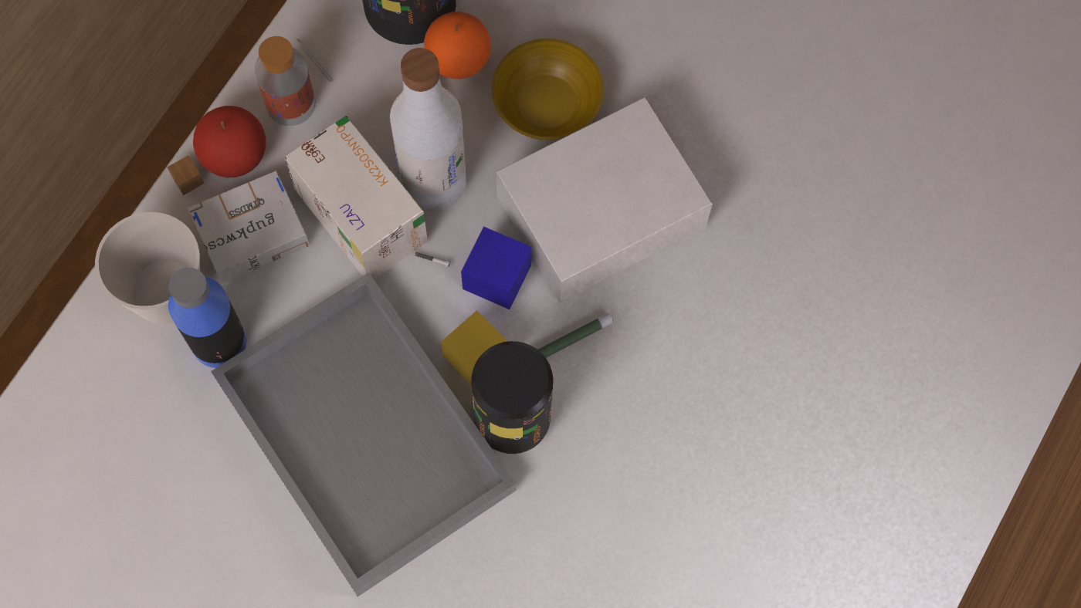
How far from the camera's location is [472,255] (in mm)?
1455

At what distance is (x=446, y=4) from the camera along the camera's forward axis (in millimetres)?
1540

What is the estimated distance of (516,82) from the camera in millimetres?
1552

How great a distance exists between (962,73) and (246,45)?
1.050 meters

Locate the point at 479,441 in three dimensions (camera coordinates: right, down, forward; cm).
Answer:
(-5.2, 11.7, 142.1)

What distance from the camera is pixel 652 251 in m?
1.499

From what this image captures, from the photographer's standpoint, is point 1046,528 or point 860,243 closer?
point 1046,528

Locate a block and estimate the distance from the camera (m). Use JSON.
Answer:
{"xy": [469, 343], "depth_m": 1.433}

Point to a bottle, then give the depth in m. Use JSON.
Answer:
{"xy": [284, 82], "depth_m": 1.470}

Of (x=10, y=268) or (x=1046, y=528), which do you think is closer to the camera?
(x=1046, y=528)

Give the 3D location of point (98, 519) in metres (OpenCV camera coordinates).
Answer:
(-0.377, 0.184, 1.422)

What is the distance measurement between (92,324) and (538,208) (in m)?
0.409

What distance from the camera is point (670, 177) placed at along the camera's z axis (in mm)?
1470

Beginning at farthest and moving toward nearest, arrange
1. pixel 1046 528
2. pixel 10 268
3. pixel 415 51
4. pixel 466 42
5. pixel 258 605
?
pixel 10 268 > pixel 466 42 > pixel 258 605 > pixel 415 51 > pixel 1046 528

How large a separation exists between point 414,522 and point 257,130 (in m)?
0.378

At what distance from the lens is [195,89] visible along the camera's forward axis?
7.294 ft

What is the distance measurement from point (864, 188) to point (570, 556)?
17.16 inches

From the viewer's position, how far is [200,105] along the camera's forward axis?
221.6cm

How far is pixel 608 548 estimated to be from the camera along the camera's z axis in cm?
141.9
